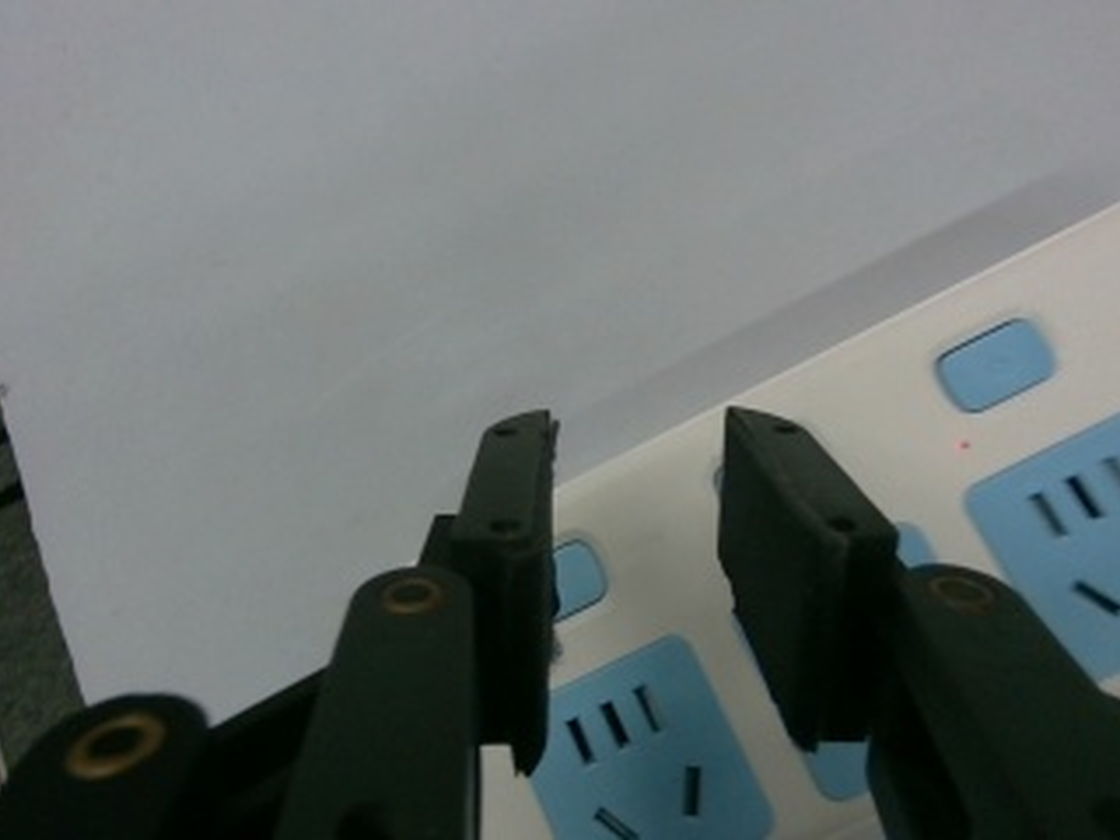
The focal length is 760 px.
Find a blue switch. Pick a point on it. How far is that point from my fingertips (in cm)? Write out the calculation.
Where the fingertips would meet: at (642, 471), depth ~ 11.4 cm
Blue switch: at (995, 362), depth ~ 12.7 cm
Ahead = object depth - fingertip depth = 12.7 - 11.4 = 1.3 cm
Right of the fingertips ~ 6.1 cm
Down from the fingertips ~ -1.7 cm
Total distance = sqrt(ahead**2 + right**2 + down**2) = sqrt(1.3**2 + 6.1**2 + (-1.7)**2) = 6.5 cm
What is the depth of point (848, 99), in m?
0.17
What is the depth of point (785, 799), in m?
0.12
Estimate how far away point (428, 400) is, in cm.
17.5
